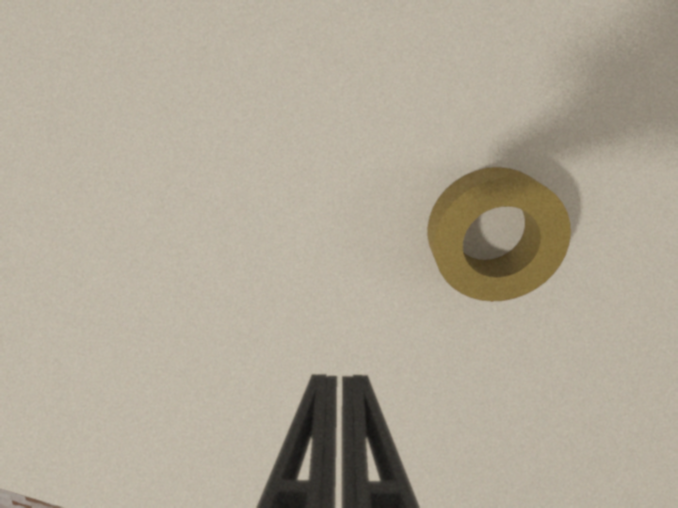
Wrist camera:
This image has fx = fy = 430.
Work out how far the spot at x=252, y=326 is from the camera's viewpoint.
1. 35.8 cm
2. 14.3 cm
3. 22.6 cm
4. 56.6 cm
3
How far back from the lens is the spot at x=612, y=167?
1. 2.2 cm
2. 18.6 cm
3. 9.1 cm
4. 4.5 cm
2
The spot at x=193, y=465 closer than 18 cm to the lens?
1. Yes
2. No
2
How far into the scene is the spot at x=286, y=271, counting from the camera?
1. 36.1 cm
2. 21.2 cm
2
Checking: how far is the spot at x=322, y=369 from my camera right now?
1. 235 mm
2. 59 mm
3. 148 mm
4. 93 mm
1
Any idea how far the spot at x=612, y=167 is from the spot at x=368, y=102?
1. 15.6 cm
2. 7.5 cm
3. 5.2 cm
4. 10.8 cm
4
